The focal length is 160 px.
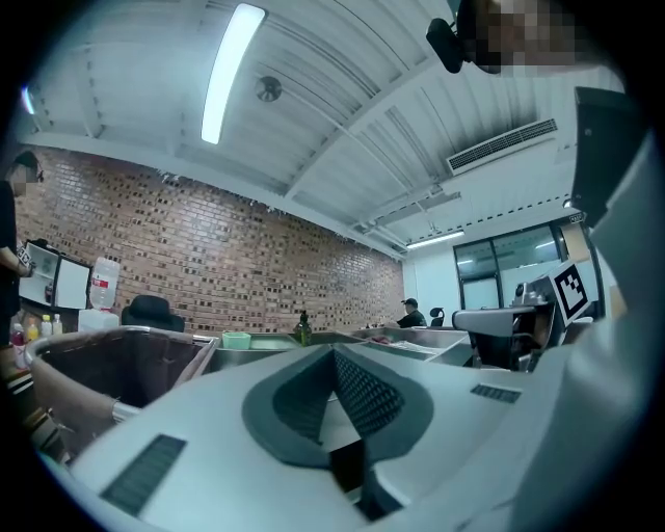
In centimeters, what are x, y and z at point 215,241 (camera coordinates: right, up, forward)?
(-215.3, 35.6, 236.0)

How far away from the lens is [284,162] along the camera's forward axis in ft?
9.396

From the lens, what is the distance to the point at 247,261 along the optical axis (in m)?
2.703

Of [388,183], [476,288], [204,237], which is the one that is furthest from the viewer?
[476,288]

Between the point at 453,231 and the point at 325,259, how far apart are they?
198.06 inches

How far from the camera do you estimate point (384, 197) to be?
153.96 inches

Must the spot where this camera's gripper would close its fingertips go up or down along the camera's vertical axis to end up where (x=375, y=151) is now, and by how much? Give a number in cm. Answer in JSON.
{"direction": "up", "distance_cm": 217.0}

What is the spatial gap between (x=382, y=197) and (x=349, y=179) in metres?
1.112

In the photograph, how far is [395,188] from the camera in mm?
3541

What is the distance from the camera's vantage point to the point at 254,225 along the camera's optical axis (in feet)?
9.517

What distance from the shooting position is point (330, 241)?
4.256 m

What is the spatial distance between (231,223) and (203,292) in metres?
1.339

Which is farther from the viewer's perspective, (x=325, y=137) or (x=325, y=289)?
(x=325, y=289)

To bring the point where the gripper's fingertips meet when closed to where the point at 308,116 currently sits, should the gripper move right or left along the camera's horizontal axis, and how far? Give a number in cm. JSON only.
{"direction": "left", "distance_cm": 47.3}

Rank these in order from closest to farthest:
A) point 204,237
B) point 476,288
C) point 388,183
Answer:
point 204,237 → point 388,183 → point 476,288

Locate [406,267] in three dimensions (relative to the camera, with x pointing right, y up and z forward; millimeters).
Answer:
(3147, -270, 6711)

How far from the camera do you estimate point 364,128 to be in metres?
1.915

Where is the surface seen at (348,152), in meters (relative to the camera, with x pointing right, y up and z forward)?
(0.221, 2.104, 2.644)

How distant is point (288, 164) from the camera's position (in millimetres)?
2923

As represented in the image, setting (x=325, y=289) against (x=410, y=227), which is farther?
(x=410, y=227)

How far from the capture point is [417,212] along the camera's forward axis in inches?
162.33

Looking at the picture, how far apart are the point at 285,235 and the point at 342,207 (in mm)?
1936

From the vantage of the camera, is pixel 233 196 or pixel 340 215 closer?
pixel 233 196

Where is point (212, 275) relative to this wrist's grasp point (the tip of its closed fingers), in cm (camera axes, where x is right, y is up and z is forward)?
(-211.6, -18.9, 212.7)

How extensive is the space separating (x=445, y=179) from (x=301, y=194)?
11.254ft

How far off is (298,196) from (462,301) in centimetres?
680.1

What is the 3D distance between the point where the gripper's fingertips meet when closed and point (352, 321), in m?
4.528
